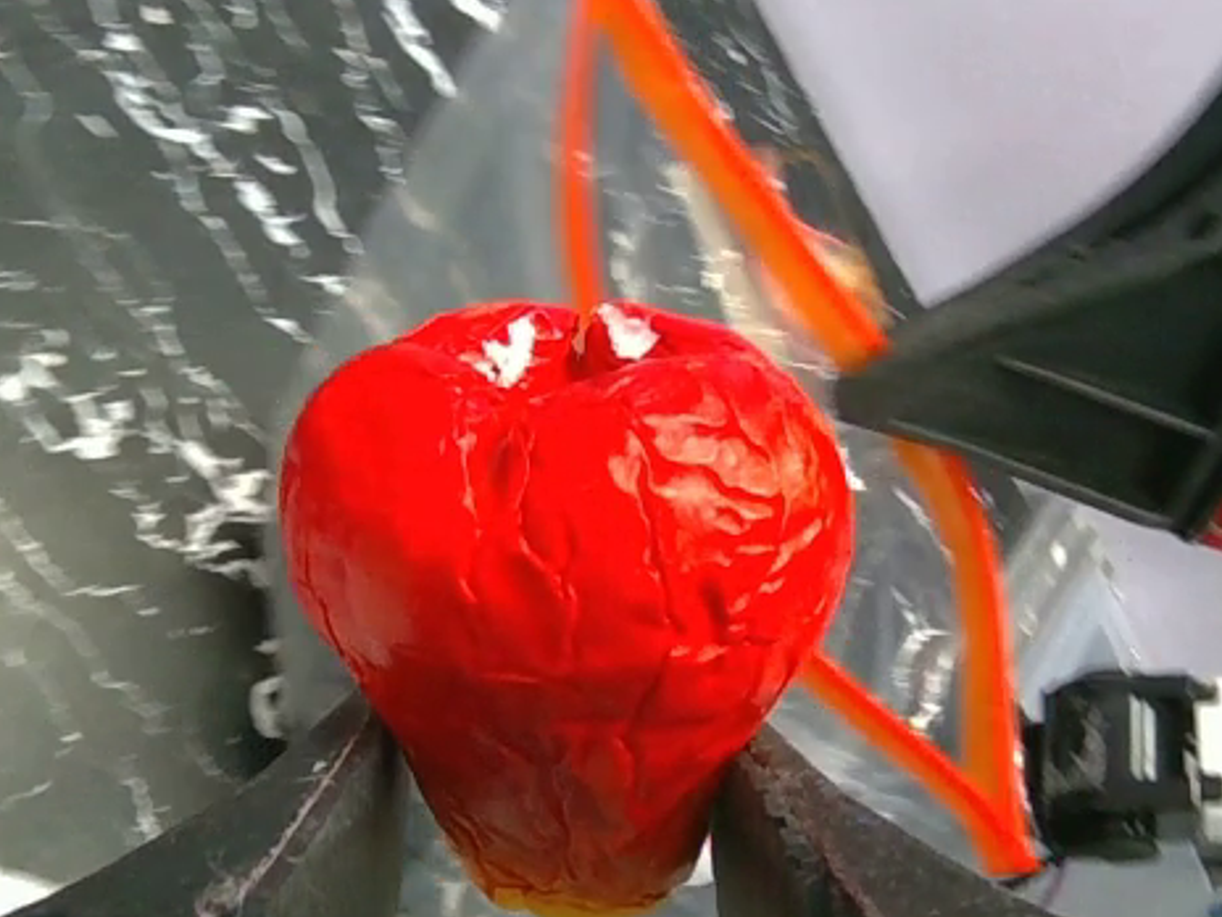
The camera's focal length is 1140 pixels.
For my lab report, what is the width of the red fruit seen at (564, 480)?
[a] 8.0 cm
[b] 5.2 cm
[b] 5.2 cm
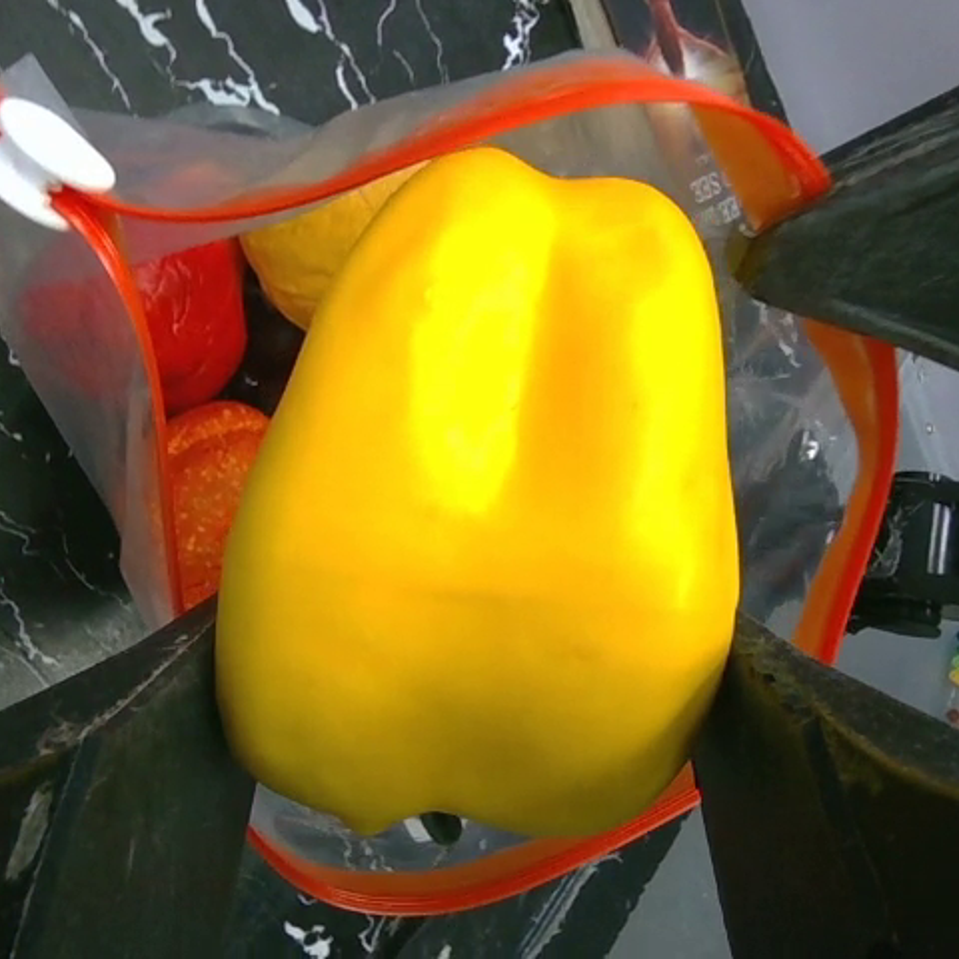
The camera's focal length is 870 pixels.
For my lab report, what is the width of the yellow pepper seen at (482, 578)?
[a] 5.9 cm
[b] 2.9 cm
[a] 5.9 cm
